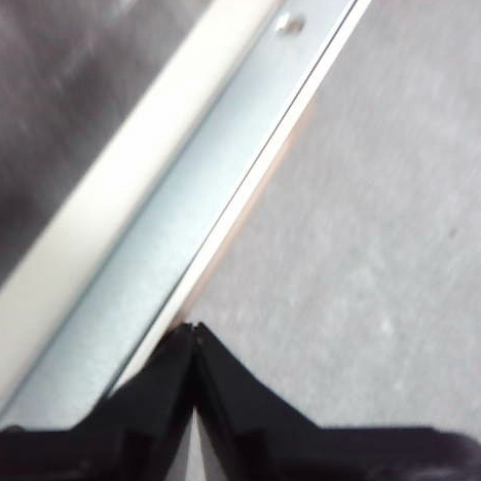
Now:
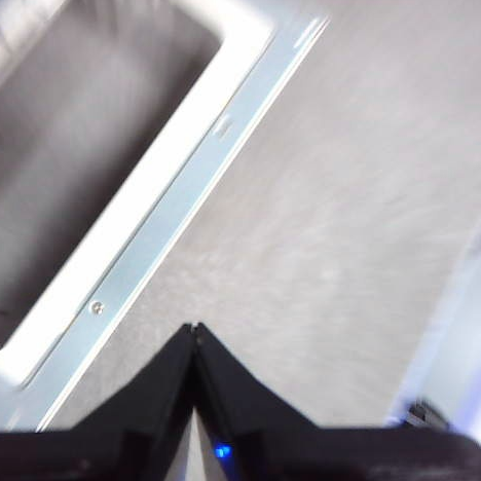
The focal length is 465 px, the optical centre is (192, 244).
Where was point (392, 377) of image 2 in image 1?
out of view
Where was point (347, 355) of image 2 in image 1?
hidden
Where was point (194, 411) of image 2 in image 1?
on the gripper
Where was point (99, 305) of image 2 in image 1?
hidden
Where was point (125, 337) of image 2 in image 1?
hidden
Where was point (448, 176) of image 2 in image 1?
out of view
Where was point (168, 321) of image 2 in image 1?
hidden
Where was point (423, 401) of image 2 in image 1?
out of view
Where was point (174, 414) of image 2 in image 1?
on the gripper
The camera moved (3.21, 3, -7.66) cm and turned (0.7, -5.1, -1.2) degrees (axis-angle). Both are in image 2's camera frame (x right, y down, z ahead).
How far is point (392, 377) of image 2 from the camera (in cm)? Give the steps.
Match in image 1: out of view, so can't triangulate
Depth ≈ 32.1 cm
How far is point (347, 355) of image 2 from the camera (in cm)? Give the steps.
Match in image 1: hidden, so can't triangulate
Depth ≈ 31.8 cm
